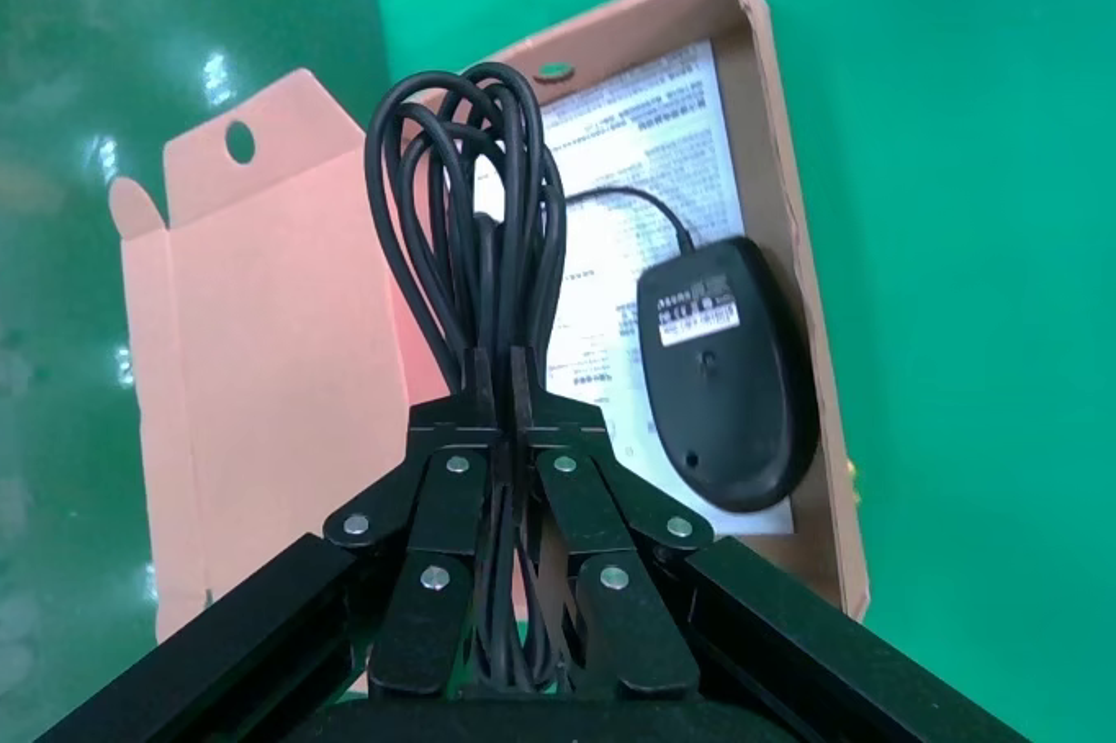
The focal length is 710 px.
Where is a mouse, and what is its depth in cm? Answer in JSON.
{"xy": [724, 373], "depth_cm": 26.1}
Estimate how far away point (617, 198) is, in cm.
31.4
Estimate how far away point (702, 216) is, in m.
0.29
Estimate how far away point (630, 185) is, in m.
0.31
